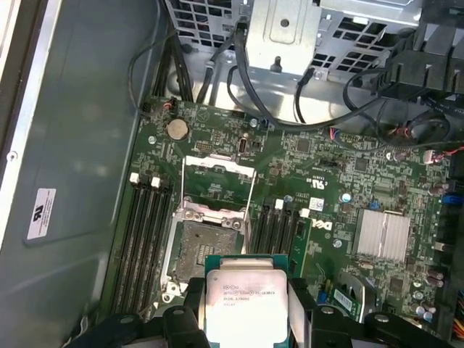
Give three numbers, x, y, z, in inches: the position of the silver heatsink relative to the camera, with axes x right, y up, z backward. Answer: (5.5, -2.0, -10.3)
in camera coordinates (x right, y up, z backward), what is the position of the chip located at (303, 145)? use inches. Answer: (2.8, 1.2, -11.0)
